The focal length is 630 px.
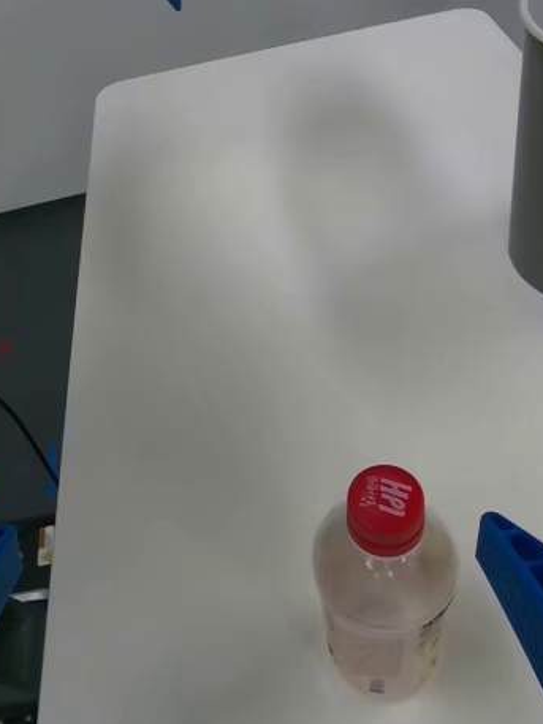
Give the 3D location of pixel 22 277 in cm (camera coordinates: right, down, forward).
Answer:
(-82.1, -28.0, 202.6)

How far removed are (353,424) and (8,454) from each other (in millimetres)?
1337

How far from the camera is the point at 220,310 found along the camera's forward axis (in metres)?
0.613

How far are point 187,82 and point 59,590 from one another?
2.478ft

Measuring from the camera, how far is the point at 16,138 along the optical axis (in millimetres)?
1899

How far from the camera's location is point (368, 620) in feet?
0.898

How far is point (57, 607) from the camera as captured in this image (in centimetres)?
43.5

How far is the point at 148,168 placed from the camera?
782 millimetres

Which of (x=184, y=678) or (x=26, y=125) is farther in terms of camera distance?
(x=26, y=125)

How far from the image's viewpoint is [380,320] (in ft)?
1.921

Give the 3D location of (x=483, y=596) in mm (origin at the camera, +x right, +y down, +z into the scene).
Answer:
(141, 157, 418)

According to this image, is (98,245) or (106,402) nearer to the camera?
(106,402)

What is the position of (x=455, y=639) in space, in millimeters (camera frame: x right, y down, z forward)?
(118, 179, 404)

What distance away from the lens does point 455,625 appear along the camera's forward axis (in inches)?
16.14

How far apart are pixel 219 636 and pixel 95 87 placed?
179.0 centimetres

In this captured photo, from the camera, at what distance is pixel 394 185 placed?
0.709 meters

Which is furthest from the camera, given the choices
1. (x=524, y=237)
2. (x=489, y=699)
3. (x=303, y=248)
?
(x=303, y=248)

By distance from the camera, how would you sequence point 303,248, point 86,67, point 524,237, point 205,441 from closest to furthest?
1. point 205,441
2. point 524,237
3. point 303,248
4. point 86,67

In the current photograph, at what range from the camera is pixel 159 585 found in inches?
17.38

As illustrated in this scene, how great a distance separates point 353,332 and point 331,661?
0.286 m

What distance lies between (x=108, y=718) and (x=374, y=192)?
569mm

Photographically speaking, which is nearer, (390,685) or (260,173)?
(390,685)

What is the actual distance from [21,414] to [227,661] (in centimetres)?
143.0
